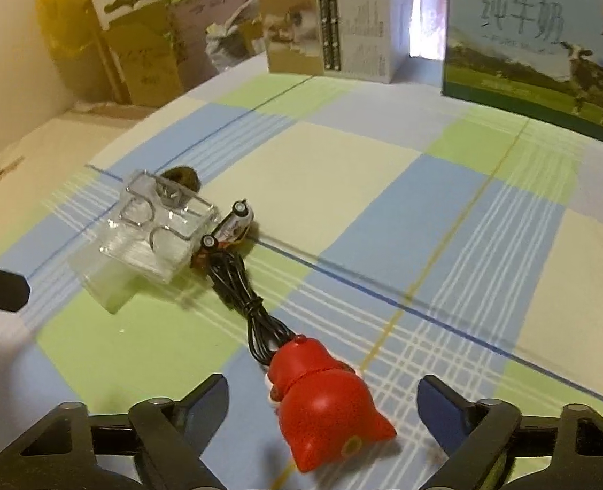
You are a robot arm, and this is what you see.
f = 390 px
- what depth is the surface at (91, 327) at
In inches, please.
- around 10.4 inches
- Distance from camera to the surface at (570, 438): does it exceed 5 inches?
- no
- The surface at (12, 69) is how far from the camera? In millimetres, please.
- around 1183 millimetres
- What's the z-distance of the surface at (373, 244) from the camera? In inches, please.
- around 11.5 inches
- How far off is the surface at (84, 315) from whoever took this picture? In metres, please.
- around 0.274 metres
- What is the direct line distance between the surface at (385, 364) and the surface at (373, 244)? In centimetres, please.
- around 10.0 centimetres
